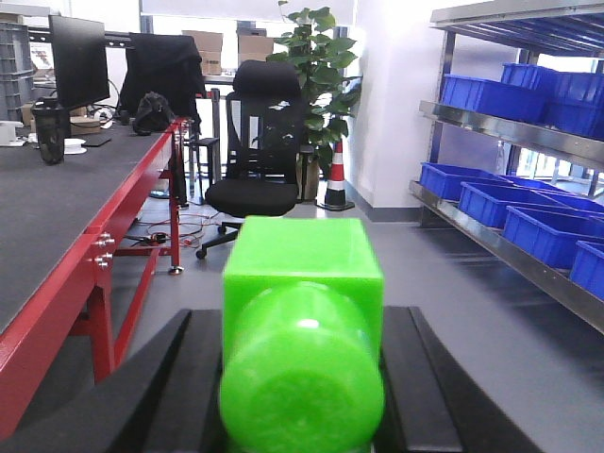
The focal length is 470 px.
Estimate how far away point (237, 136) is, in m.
2.71
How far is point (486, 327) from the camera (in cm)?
209.1
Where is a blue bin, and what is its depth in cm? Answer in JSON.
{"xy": [548, 235], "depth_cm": 184.4}
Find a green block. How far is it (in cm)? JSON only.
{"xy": [300, 386], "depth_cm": 7.6}
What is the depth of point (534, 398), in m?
1.68
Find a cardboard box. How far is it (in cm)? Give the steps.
Pixel: (255, 47)
Endpoints: (239, 49), (273, 49)
Apparent size = 273 - 239 = 34 px
Actual size: about 23.8 cm
Depth = focal length * actual size / apparent size = 470 * 23.8 / 34 = 329.0 cm
